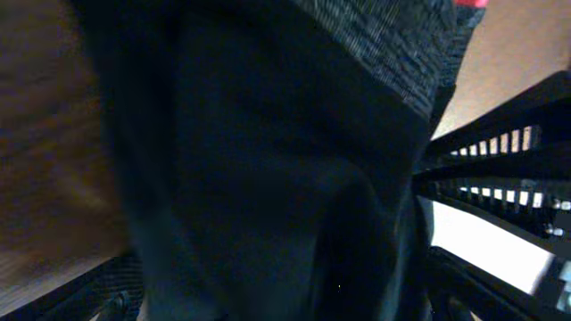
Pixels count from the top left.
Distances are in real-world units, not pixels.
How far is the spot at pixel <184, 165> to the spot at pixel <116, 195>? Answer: The Euclidean distance from the spot at pixel <184, 165> to the spot at pixel <116, 195> measures 2.8 cm.
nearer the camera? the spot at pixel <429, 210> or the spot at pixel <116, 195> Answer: In this photo, of the spot at pixel <429, 210> and the spot at pixel <116, 195>, the one closer to the camera is the spot at pixel <116, 195>.
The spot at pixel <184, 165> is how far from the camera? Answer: The camera depth at the spot at pixel <184, 165> is 9.0 cm.
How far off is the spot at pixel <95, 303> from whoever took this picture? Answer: The camera is separated from the spot at pixel <95, 303> by 7.2 cm.
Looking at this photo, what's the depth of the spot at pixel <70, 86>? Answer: In this image, the depth of the spot at pixel <70, 86> is roughly 8.7 cm.
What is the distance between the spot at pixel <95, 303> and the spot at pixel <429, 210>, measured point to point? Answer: Going straight from the spot at pixel <95, 303> to the spot at pixel <429, 210> covers 18.4 cm.
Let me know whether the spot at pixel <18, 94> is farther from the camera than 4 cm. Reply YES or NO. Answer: YES
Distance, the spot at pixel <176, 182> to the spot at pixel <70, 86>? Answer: The spot at pixel <176, 182> and the spot at pixel <70, 86> sit about 4.2 cm from each other.
